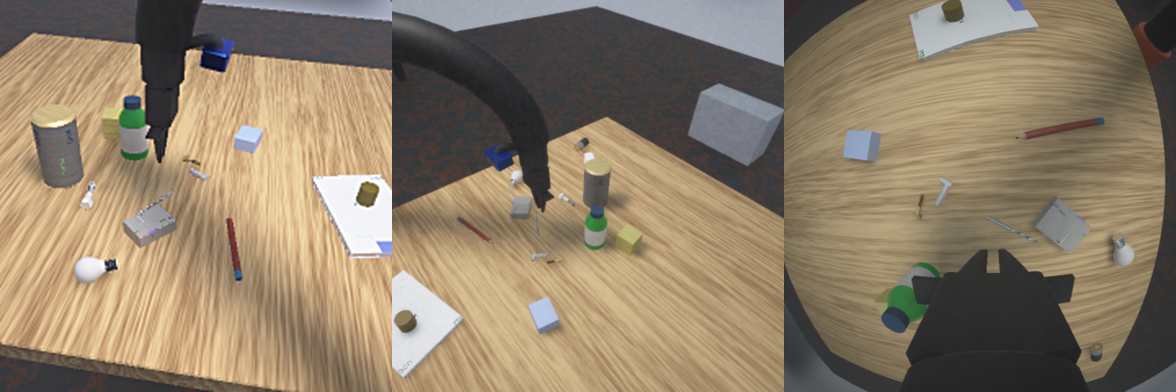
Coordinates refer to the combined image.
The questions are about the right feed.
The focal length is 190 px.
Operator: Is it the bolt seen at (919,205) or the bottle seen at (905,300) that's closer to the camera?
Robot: Going with the bottle.
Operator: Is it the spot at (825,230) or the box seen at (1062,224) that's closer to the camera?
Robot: Going with the box seen at (1062,224).
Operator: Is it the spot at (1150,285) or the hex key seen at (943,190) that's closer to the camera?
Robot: Going with the hex key seen at (943,190).
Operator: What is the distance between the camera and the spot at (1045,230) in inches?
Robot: Roughly 8.3in from the viewpoint.
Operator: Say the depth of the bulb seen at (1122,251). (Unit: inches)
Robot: Looks like 7.8in.
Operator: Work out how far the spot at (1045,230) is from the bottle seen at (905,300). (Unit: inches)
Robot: Just about 7.1in.
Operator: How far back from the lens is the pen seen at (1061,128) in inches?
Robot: The depth is 8.0in.
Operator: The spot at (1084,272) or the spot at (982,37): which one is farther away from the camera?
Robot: The spot at (1084,272) is further away.
